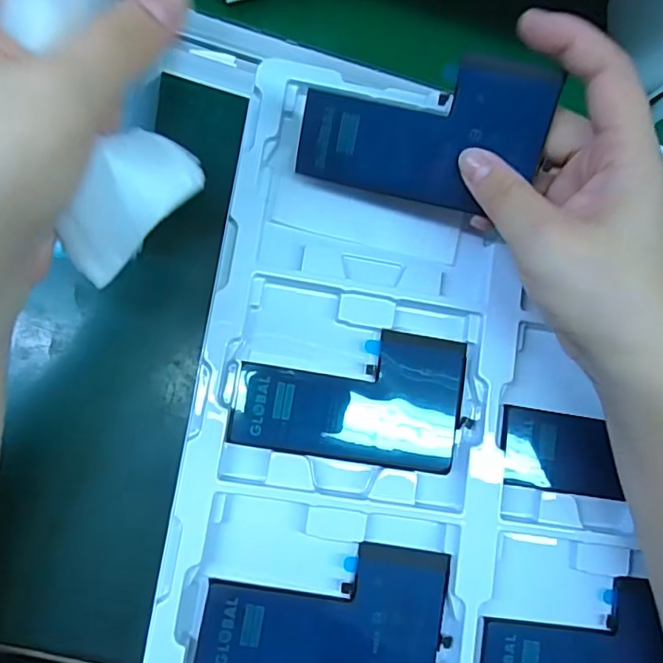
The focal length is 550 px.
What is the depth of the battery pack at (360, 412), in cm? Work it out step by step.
Edge pixels: (240, 375), (461, 409)
Real size ≈ 10.9 cm
Apparent size = sqrt((461 - 240)^2 + (409 - 375)^2) = 224 px
Distance = focal length * real size / apparent size = 550 * 10.9 / 224 = 26.8 cm
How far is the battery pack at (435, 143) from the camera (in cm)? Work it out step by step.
Edge pixels: (305, 99), (542, 151)
Real size ≈ 10.9 cm
Apparent size = sqrt((542 - 305)^2 + (151 - 99)^2) = 243 px
Distance = focal length * real size / apparent size = 550 * 10.9 / 243 = 24.7 cm
